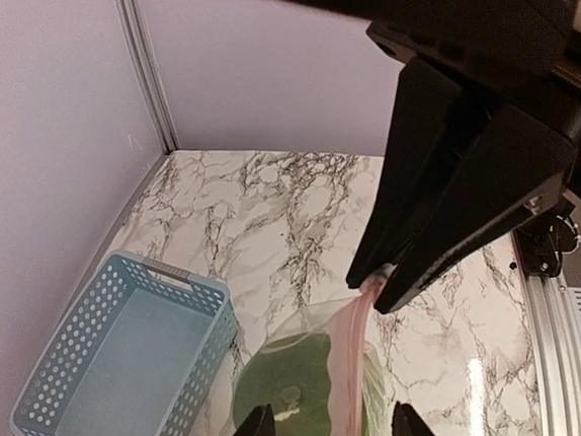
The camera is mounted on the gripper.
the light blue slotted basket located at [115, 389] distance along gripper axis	194 millimeters
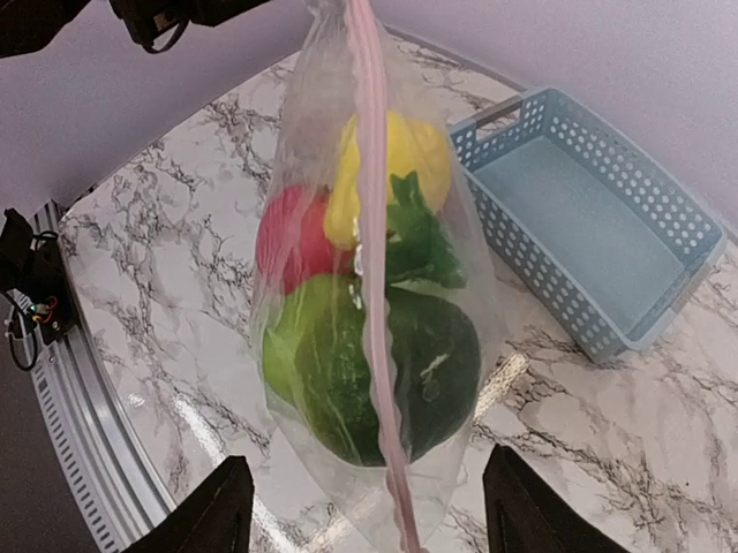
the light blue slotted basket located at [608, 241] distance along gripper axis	318 millimeters
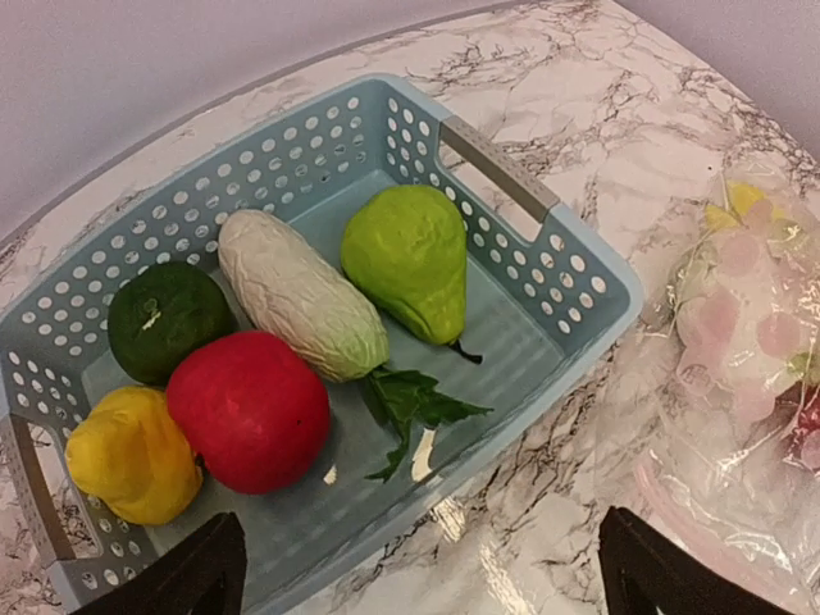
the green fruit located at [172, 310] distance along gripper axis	121 millimeters
